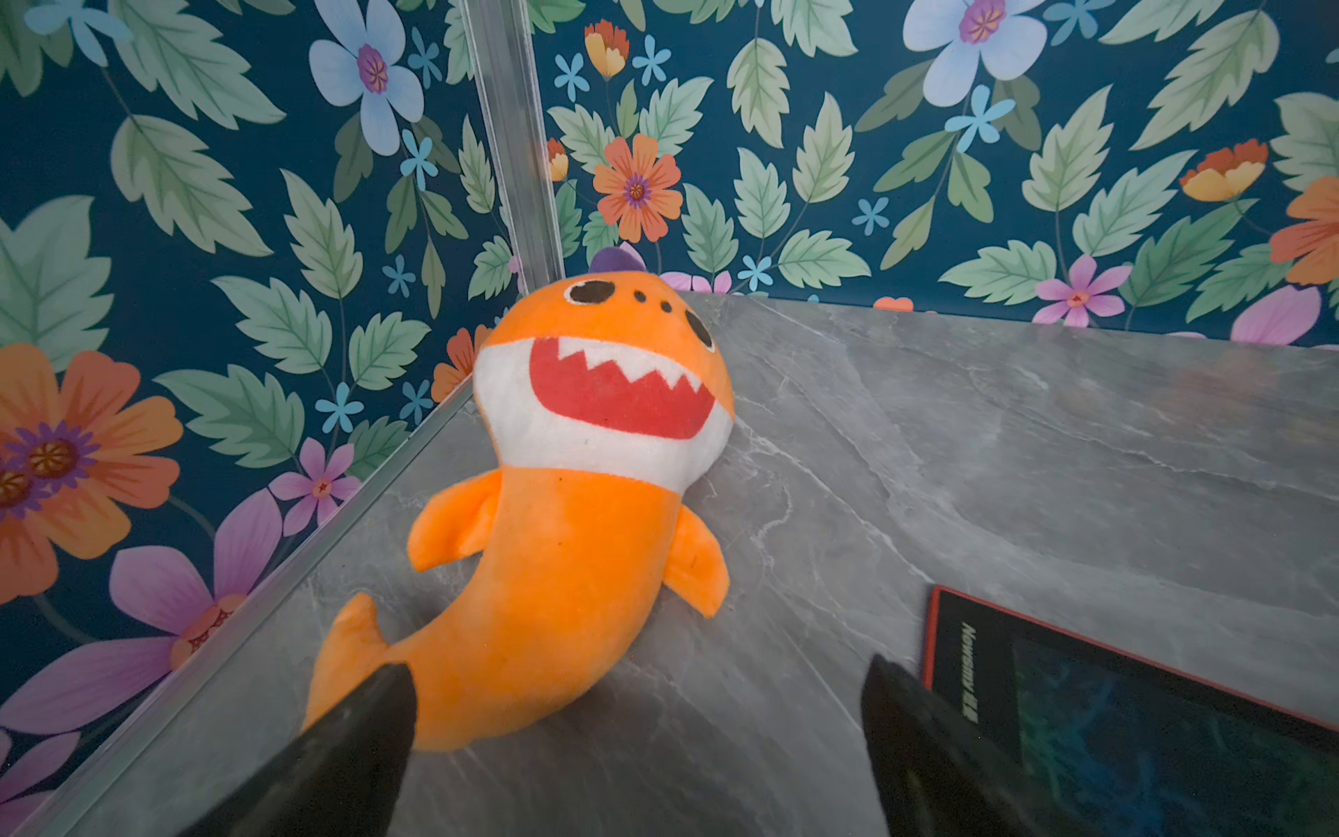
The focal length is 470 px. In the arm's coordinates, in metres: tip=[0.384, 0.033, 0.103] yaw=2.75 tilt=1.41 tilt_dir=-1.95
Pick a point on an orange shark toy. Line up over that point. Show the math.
Orange shark toy: at (579, 471)
Where the gripper would land: (668, 832)
Gap right in the image ~ -0.030 m
Gap up in the image ~ 0.086 m
Image right, in the arm's axes = (cos(yaw), sin(yaw)) = (cos(2.75), sin(2.75)) = (-0.924, 0.382)
Image up, in the arm's axes = (-sin(yaw), cos(yaw)) = (-0.382, -0.924)
Move = gap right * image right + gap up * image up = -0.030 * (-0.924, 0.382) + 0.086 * (-0.382, -0.924) = (-0.005, -0.091) m
Goal = tip + move = (0.384, 0.033) + (-0.005, -0.091) = (0.379, -0.058) m
Length of the move = sqrt((-0.005)**2 + (-0.091)**2) = 0.091 m
Lined up before moving (within 0.02 m)? 0.091 >= 0.02, so no
